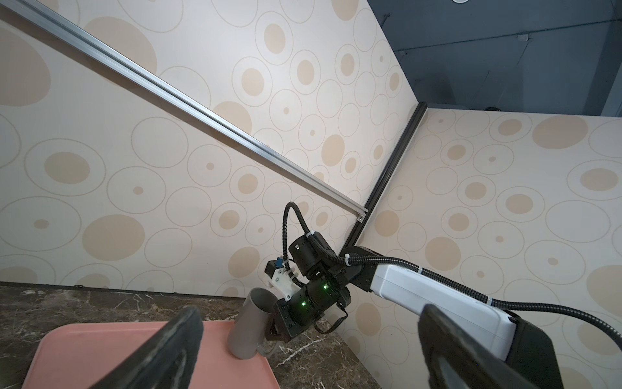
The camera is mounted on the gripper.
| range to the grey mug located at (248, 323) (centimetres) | 48 |
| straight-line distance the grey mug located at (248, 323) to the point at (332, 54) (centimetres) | 70 |
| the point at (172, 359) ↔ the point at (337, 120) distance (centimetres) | 72 |
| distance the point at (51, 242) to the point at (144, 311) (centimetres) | 22 |
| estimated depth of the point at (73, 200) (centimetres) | 43 |
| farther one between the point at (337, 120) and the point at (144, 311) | point at (337, 120) |
